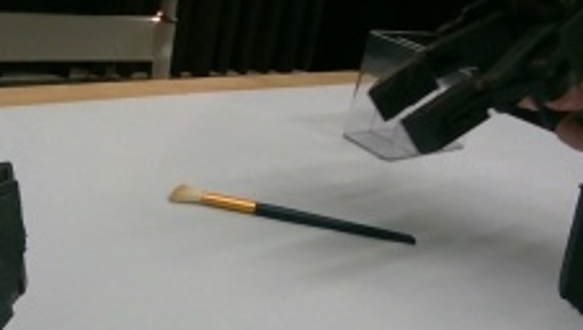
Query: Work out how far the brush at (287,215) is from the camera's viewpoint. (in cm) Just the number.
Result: 36.9
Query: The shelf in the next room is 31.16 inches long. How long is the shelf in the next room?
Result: 31.16 inches
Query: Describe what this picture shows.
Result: A brush with a dark handle and pale bristles lies on a white surface, while a dark gripper is at a clear container in the upper right.
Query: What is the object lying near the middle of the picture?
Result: A brush
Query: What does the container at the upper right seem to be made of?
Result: Clear plastic
